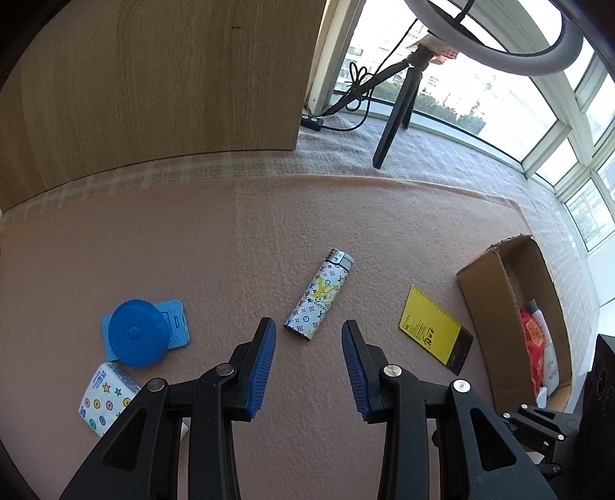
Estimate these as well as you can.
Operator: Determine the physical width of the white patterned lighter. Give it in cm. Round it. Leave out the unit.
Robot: 2
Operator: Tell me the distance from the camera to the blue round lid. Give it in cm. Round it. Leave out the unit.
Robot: 13
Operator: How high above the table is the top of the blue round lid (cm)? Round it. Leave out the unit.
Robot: 2
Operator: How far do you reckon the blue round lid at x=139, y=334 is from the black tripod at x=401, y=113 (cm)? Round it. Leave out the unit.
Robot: 37
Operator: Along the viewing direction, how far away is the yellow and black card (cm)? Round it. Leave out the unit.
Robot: 20
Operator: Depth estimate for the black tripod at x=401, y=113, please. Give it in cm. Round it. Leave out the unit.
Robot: 25
